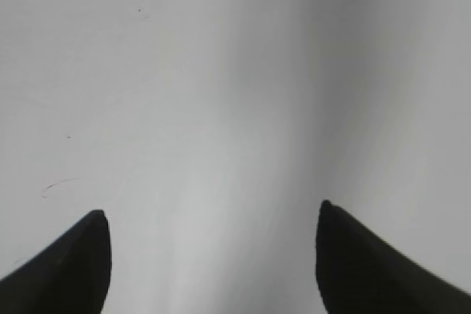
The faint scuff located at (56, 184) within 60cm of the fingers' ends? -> Yes
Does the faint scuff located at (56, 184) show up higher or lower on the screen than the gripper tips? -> Higher
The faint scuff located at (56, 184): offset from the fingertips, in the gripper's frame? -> Left 13.1cm, down 9.5cm, forward 20.2cm
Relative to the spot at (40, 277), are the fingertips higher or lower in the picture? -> Higher
